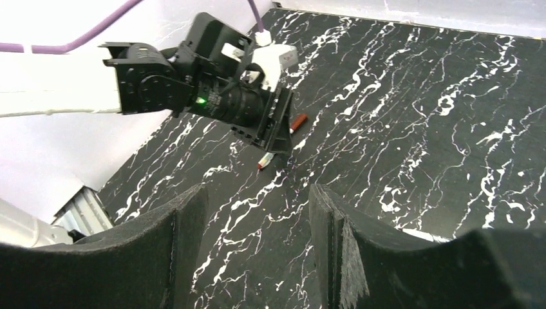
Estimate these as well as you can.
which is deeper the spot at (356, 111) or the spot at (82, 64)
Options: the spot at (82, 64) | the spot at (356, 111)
the spot at (356, 111)
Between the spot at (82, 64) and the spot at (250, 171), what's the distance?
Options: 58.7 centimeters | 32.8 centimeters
32.8 centimeters
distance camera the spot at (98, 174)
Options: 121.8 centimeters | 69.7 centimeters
69.7 centimeters
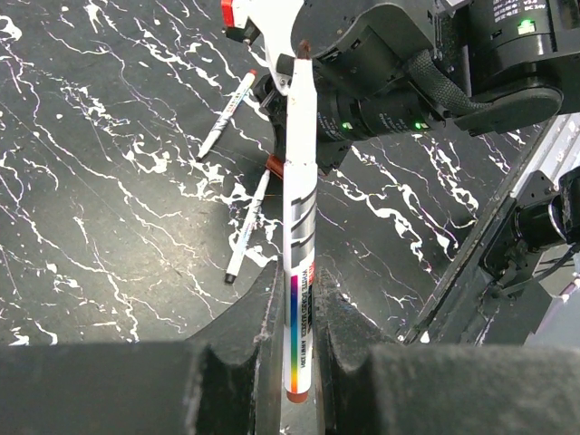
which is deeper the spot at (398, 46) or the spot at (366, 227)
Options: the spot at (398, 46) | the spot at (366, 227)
the spot at (366, 227)
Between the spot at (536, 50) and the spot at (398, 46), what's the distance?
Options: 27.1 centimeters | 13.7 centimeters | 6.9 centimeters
6.9 centimeters
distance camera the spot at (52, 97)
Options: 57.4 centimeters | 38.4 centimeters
38.4 centimeters
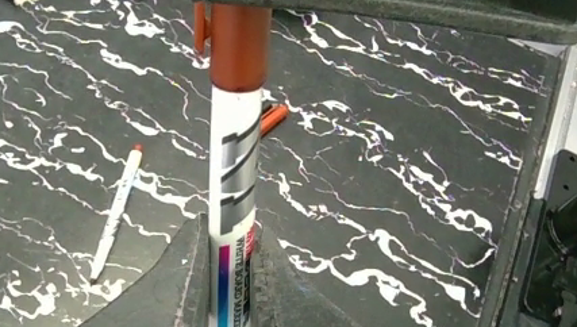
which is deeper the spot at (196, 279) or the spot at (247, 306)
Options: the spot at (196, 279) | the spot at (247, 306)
the spot at (247, 306)
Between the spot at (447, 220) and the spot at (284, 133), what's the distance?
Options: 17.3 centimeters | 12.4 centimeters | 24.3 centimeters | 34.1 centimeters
17.3 centimeters
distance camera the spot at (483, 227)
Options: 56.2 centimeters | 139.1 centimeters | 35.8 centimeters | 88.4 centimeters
56.2 centimeters
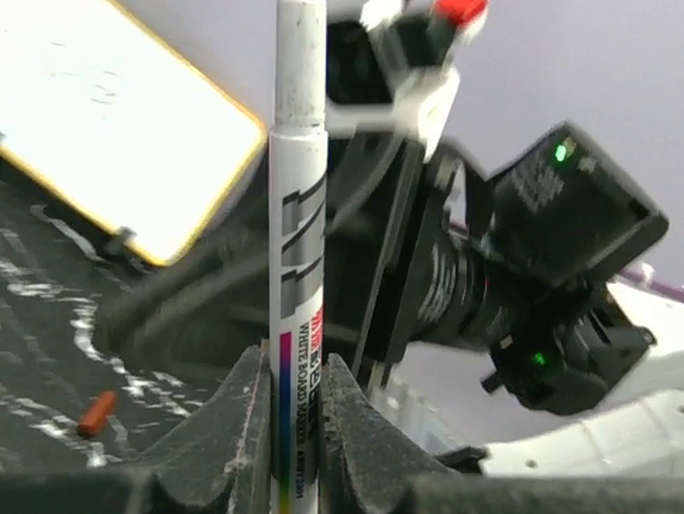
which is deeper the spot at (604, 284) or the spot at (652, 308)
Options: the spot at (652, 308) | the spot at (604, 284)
the spot at (652, 308)
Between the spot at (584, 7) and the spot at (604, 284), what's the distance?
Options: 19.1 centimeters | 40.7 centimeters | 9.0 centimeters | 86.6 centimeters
40.7 centimeters
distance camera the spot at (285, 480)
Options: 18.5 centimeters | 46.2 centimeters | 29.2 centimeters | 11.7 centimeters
11.7 centimeters
